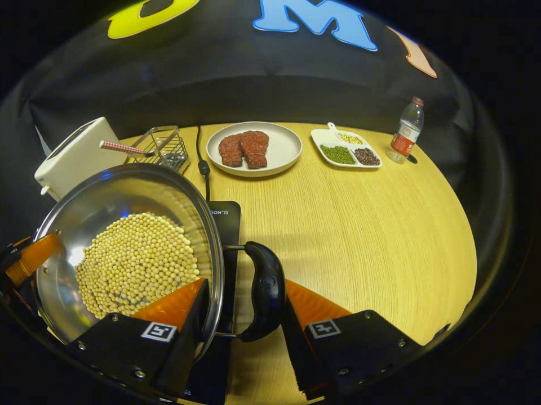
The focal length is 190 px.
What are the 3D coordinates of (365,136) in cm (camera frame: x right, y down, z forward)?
(31.1, -23.4, 48.3)

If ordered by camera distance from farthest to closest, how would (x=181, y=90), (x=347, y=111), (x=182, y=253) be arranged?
1. (x=347, y=111)
2. (x=181, y=90)
3. (x=182, y=253)

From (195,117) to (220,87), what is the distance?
0.433ft

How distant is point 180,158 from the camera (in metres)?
0.333

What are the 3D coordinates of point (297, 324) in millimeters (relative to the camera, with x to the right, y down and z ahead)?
(19, 74, 76)

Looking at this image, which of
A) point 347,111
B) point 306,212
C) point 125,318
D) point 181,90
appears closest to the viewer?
point 125,318

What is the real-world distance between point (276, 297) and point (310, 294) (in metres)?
0.027

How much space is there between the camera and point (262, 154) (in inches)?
14.19

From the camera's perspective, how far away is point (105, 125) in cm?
23.8

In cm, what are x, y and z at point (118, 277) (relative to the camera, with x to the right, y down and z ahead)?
(-16.9, 10.0, 13.3)

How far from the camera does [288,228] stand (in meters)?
0.276

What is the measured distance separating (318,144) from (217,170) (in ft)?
0.808

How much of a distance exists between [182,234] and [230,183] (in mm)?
174

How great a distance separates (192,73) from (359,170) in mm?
486

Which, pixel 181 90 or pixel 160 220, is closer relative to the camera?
pixel 160 220

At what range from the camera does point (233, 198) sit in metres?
0.311

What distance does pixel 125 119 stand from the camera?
0.372m

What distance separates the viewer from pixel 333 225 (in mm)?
280

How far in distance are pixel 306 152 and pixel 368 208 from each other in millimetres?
199

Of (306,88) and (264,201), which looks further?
(306,88)

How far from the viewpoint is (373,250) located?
0.816ft

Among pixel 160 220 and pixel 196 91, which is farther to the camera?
pixel 196 91

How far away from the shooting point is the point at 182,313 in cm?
7.7
